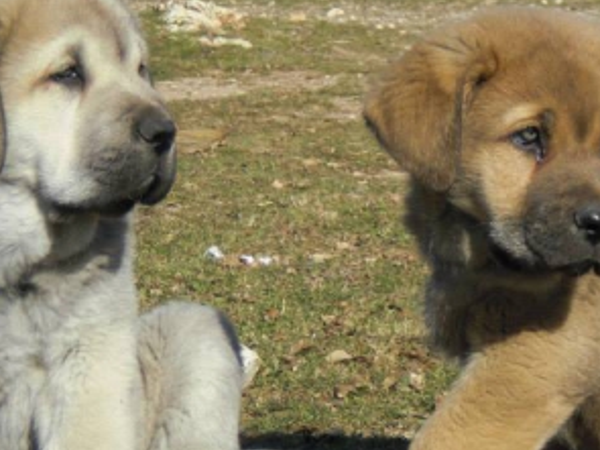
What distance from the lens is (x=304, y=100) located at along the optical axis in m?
13.0

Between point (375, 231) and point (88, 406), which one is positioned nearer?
point (88, 406)

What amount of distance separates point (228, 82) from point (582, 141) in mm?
9603

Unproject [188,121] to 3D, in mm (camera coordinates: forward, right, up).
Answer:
(12038, -893, 828)

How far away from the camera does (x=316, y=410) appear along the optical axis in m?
6.13

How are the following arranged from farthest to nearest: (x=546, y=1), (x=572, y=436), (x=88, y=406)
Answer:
(x=546, y=1)
(x=572, y=436)
(x=88, y=406)

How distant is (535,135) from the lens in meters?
4.49

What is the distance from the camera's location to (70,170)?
403cm

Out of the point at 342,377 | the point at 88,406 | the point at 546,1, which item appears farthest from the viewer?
the point at 546,1

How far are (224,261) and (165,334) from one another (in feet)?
11.1

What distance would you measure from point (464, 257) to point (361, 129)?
7562 mm

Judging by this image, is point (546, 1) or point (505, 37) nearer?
point (505, 37)

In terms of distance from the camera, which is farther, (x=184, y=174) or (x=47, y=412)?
(x=184, y=174)

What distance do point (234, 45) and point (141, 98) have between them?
11.1m

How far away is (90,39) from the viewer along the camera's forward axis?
4.13 m

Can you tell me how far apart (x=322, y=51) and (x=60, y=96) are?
11477mm

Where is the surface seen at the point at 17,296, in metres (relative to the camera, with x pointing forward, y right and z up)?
(4.07, -0.76, -0.19)

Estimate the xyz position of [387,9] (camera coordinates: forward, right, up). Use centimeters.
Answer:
(1992, 116, 286)

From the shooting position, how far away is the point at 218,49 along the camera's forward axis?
15.0m

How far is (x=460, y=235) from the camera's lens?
15.1 ft

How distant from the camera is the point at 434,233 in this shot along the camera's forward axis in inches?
186

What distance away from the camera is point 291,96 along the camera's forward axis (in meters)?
13.1

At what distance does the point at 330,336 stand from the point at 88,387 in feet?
9.95
